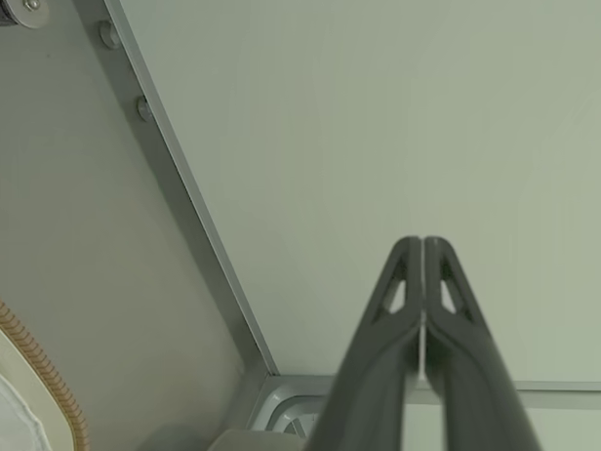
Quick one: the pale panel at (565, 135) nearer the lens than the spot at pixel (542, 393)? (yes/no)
Yes.
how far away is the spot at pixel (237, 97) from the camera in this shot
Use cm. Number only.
65.3
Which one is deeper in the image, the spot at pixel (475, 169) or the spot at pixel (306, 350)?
spot at pixel (306, 350)
